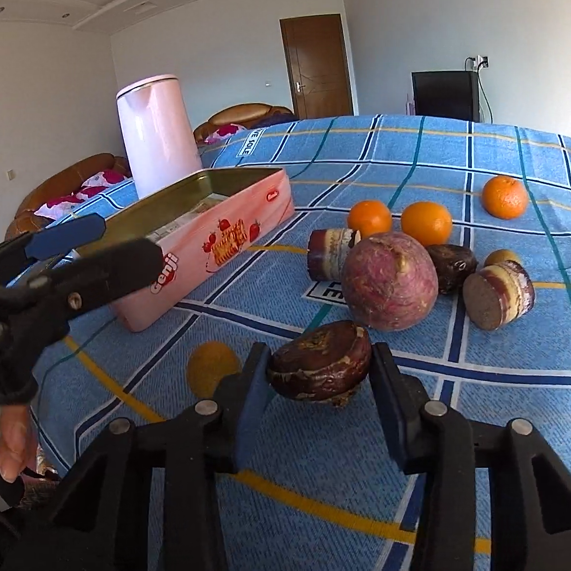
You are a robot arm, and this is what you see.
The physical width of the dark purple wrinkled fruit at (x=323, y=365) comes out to 0.035 m.
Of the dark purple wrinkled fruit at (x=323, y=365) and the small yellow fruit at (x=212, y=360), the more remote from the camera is the small yellow fruit.
